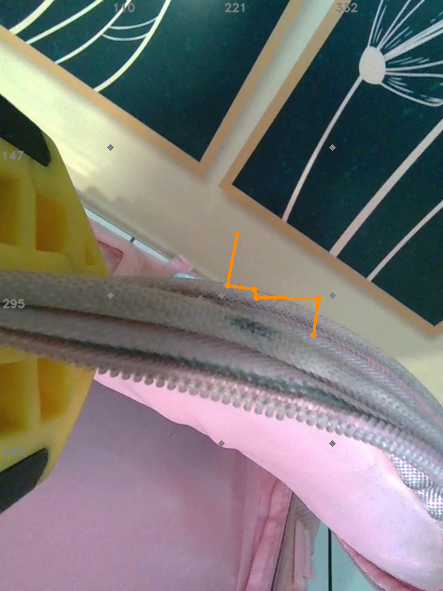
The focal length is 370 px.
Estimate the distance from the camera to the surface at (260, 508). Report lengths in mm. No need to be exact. 269
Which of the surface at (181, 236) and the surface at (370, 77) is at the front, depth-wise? surface at (370, 77)
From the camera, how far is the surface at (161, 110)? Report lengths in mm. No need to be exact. 382
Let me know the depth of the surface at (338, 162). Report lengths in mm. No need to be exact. 372
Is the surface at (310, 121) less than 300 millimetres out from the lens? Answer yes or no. no
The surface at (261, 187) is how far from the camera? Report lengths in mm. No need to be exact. 405
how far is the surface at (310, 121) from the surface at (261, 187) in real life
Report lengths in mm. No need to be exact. 83
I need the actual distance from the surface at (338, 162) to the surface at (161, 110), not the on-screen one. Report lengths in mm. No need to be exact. 191
